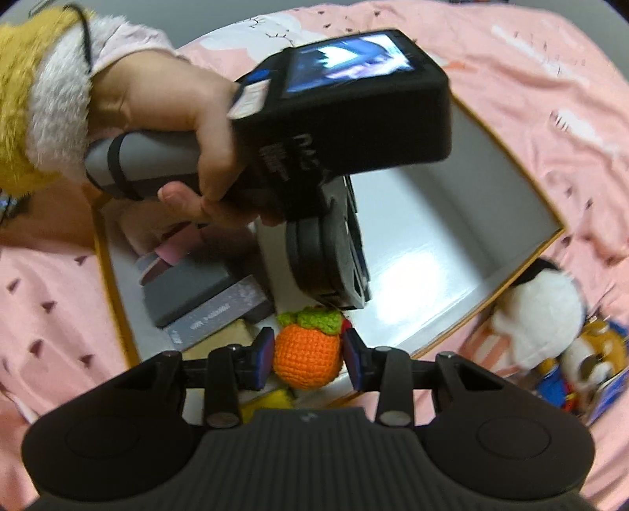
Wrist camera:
* **viewer distance to the spot at <366, 23>:** 37.5 cm.
* **nearest to cam (the spot at <267, 276>|the spot at <202, 318>):** The spot at <202, 318>.
* **measured depth of the spot at <390, 366>:** 8.5 cm.
* **the spot at <544, 322> depth from viewpoint:** 16.8 cm.
* **camera-to-spot at <377, 182> distance:** 29.9 cm.
* **camera-to-spot at <114, 81> distance:** 10.2 cm.
* **spatial distance the spot at <366, 23> to the spot at <267, 276>:** 46.4 cm.
